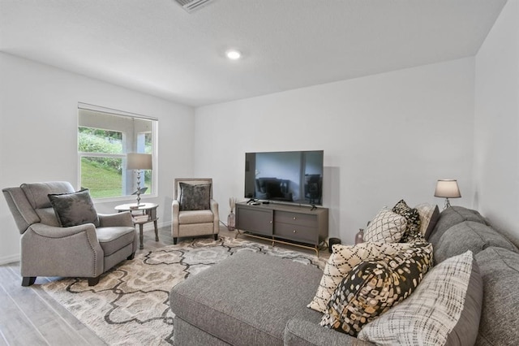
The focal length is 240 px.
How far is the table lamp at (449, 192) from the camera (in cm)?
252.3
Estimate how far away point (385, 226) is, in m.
1.97
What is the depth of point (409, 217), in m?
2.02
